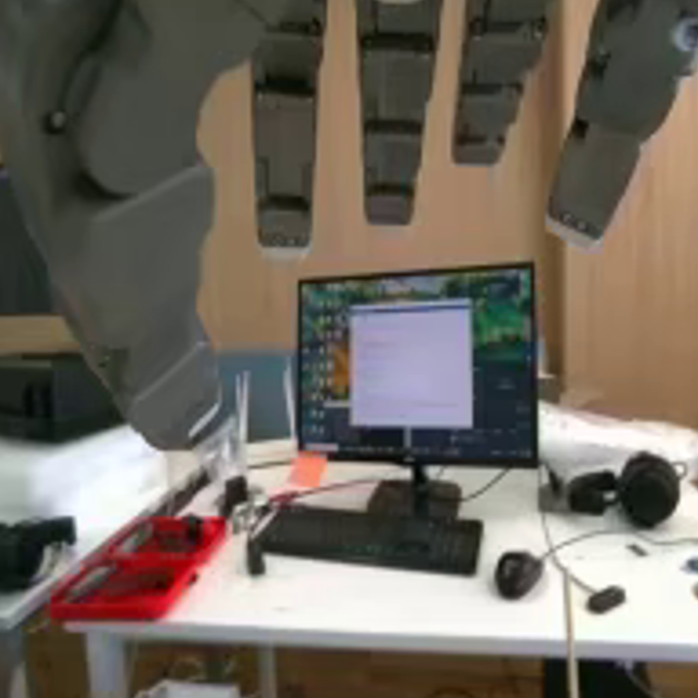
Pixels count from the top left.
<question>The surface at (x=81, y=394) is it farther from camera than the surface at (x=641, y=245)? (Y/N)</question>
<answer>N</answer>
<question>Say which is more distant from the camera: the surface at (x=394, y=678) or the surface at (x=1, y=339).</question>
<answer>surface at (x=1, y=339)</answer>
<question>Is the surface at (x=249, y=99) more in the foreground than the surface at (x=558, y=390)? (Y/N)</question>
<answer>N</answer>
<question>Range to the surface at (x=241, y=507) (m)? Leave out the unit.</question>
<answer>1.12</answer>
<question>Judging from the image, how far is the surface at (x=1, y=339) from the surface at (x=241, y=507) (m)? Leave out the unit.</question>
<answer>2.07</answer>
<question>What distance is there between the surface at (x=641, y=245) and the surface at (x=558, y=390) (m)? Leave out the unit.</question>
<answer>0.69</answer>
